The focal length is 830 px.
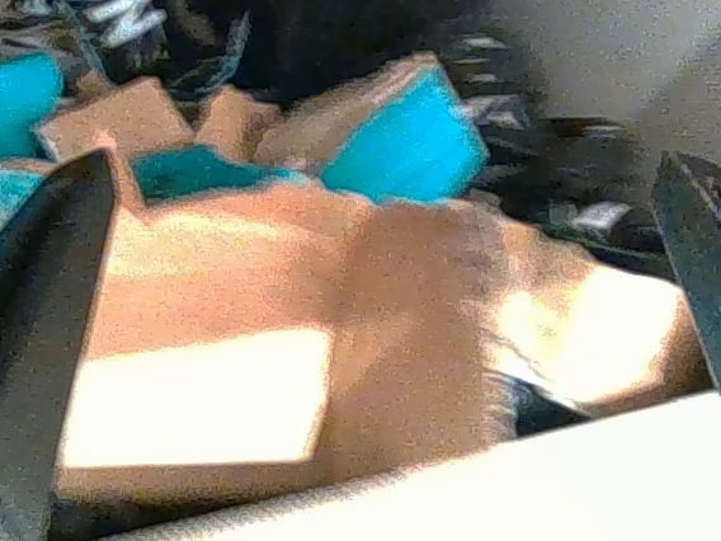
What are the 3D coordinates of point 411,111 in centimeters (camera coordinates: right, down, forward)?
(1.5, -4.8, 24.8)

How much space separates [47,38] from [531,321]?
31.6cm

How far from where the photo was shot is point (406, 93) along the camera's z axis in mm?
251

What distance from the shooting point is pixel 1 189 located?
258mm

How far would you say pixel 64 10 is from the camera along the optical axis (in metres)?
0.417

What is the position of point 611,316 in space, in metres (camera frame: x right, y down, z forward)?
(0.060, 0.011, 0.203)

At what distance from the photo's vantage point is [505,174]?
24.6cm

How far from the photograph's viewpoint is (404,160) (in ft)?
0.826

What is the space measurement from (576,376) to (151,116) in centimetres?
17.0

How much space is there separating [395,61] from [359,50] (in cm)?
2.6

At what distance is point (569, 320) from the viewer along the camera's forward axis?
206mm

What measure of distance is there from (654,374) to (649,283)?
0.072ft

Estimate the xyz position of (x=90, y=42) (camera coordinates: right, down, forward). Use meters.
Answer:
(-0.139, -0.117, 0.411)

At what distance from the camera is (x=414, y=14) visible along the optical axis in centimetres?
28.2

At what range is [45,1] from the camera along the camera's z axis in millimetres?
425

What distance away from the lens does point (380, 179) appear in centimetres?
25.6
